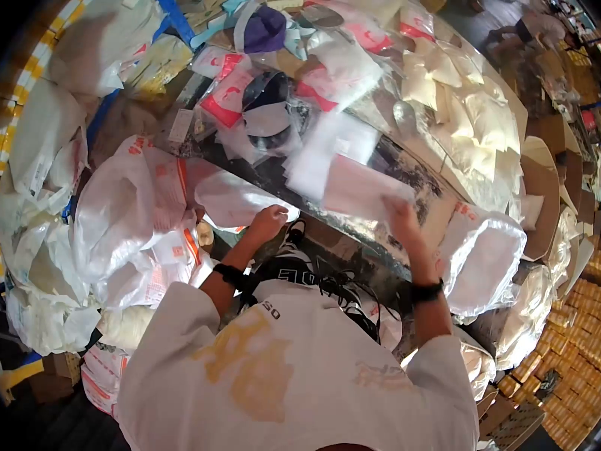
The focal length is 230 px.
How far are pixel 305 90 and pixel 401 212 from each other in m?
0.531

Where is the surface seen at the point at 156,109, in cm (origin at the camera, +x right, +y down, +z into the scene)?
(-59.0, -47.0, 71.8)

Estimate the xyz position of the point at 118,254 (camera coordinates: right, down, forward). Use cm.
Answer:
(-56.6, 8.2, 54.7)

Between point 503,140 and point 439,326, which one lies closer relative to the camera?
point 439,326

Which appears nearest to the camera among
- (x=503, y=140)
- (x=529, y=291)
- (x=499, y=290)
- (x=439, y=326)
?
(x=439, y=326)

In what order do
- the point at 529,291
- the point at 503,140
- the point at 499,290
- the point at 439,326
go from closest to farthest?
the point at 439,326
the point at 499,290
the point at 503,140
the point at 529,291

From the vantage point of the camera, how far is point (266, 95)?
2.199 feet

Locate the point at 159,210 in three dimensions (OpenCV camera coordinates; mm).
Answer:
(-550, -60, 779)

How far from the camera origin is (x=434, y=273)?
406 millimetres

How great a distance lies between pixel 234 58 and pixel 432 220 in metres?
0.969

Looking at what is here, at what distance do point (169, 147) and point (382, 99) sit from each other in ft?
2.597

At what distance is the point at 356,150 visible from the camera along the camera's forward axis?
2.409 feet

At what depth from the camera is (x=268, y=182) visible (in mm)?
759

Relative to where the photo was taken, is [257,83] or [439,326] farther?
[257,83]

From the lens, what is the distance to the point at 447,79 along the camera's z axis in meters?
0.609

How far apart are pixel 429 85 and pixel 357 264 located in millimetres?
1162

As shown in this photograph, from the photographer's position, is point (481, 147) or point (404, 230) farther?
point (481, 147)

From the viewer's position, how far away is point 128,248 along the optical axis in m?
0.578

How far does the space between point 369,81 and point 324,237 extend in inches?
39.78

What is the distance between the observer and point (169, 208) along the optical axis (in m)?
0.823

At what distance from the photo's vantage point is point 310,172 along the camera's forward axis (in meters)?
0.751

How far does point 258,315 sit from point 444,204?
0.805m

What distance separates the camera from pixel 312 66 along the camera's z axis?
0.666 metres
